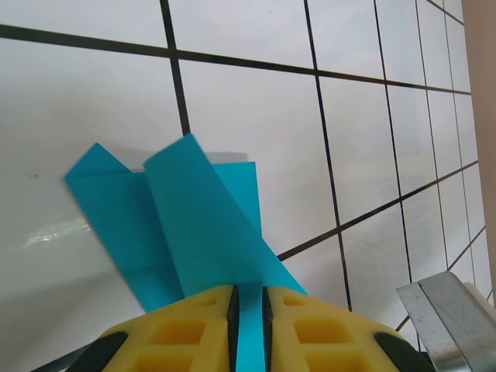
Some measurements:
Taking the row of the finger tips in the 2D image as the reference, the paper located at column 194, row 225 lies above it.
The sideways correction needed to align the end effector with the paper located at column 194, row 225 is 1.5 centimetres to the left.
